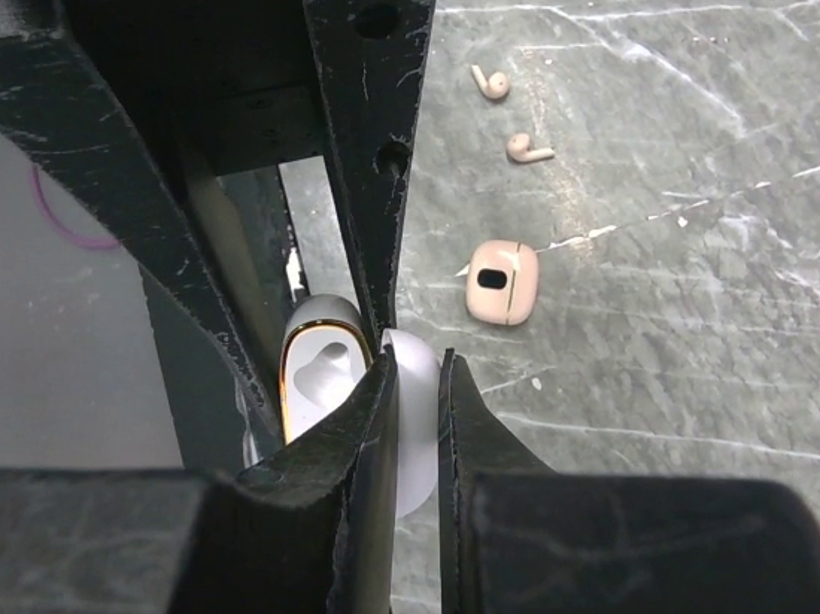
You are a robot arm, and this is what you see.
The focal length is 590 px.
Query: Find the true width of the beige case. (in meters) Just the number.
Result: 0.044
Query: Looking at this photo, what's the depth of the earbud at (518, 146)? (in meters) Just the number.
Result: 0.391
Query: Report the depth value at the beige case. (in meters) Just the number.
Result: 0.372
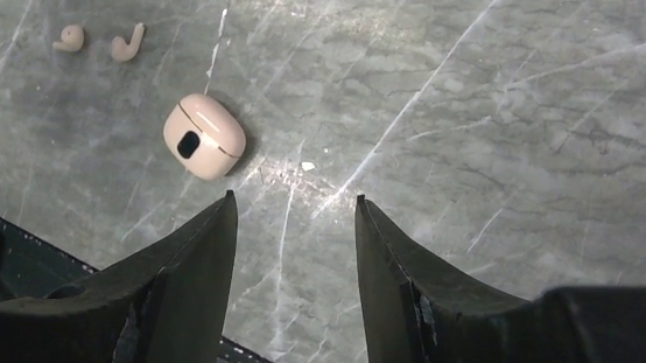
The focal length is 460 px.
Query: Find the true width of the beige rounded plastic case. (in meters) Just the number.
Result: 0.052
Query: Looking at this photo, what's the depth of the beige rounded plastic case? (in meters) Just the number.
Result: 0.283
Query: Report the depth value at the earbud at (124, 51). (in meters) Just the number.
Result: 0.320
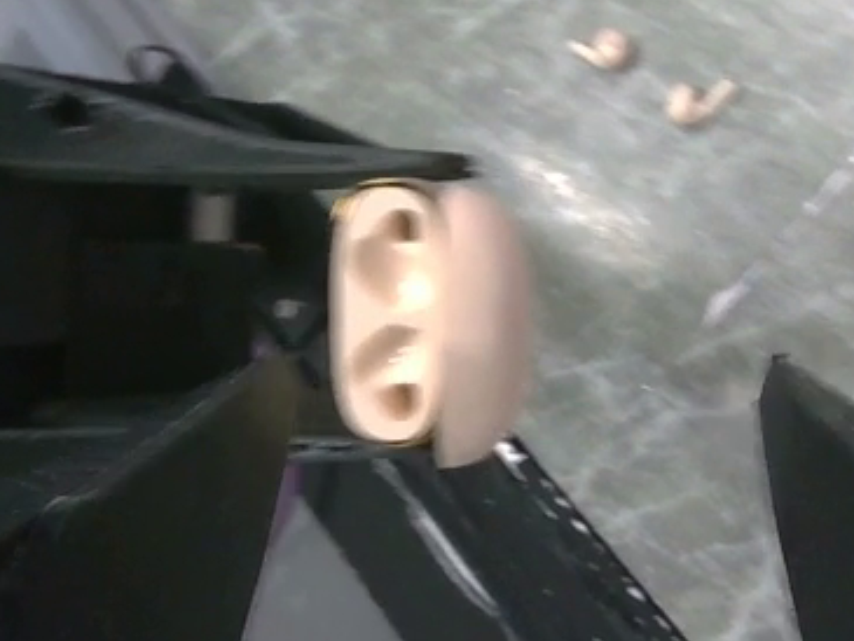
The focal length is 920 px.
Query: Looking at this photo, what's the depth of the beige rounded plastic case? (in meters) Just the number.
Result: 0.176
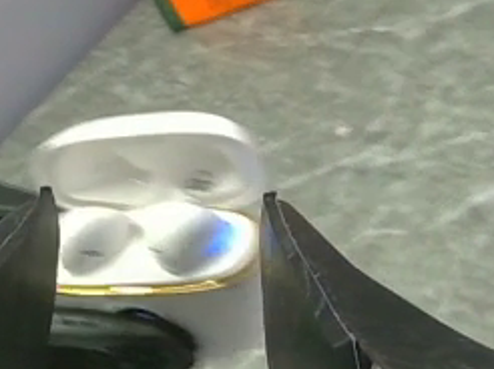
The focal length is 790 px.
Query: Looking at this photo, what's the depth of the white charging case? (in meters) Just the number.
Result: 0.177
